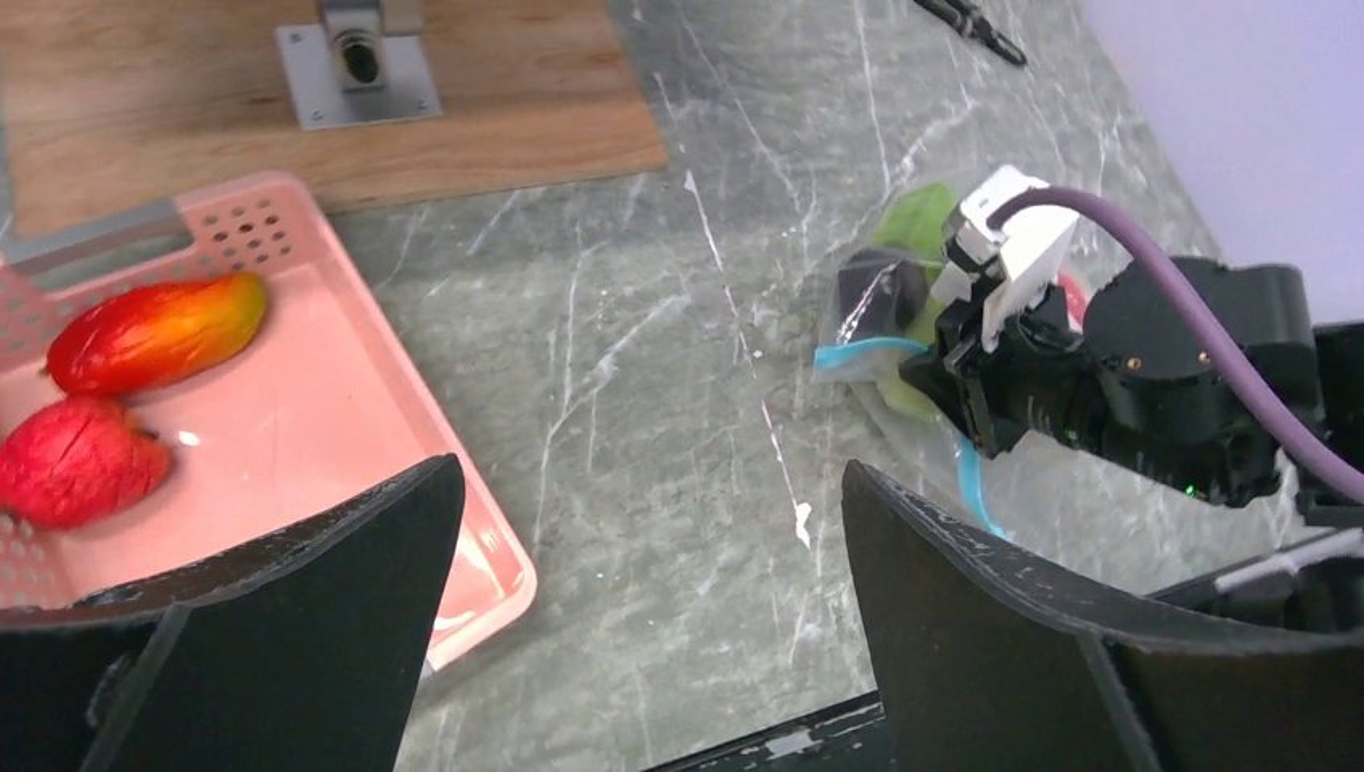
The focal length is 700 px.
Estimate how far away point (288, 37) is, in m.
0.52
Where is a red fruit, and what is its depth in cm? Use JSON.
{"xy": [81, 464], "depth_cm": 34.5}
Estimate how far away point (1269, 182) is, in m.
0.72
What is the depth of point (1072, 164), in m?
0.74
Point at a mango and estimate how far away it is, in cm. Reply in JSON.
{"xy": [156, 330], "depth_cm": 38.6}
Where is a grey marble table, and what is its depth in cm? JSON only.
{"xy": [644, 354], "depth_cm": 51.7}
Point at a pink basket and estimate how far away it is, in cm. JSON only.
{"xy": [322, 418], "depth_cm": 43.5}
